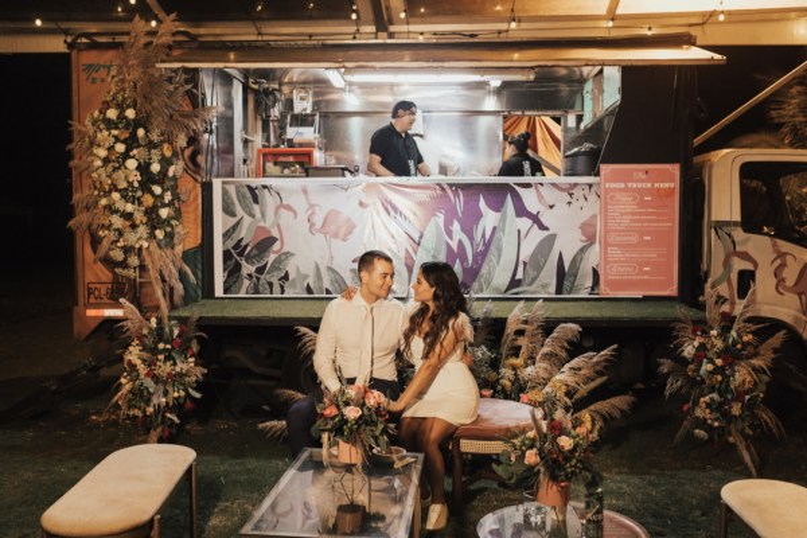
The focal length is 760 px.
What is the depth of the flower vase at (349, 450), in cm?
407.8
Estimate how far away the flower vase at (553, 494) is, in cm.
363.1
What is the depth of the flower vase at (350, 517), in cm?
357.2
